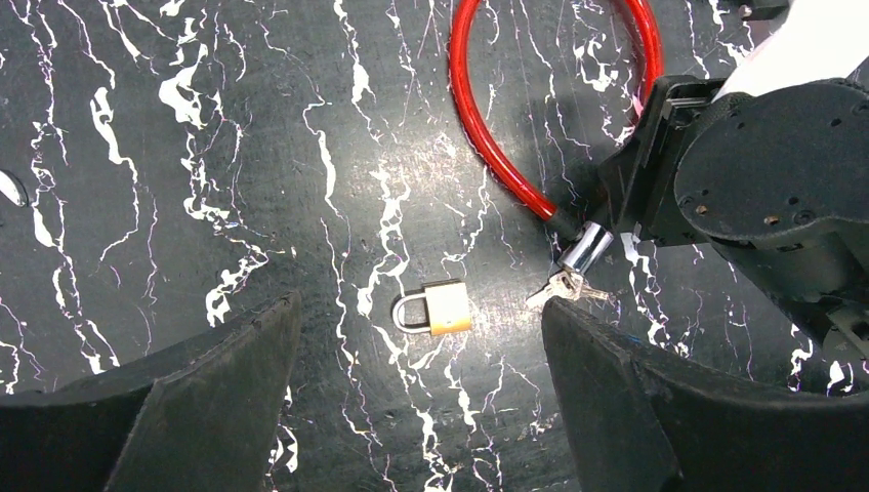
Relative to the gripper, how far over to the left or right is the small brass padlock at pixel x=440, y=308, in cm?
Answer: right by 1.2 centimeters
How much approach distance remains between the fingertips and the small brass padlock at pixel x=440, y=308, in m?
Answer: 0.096 meters
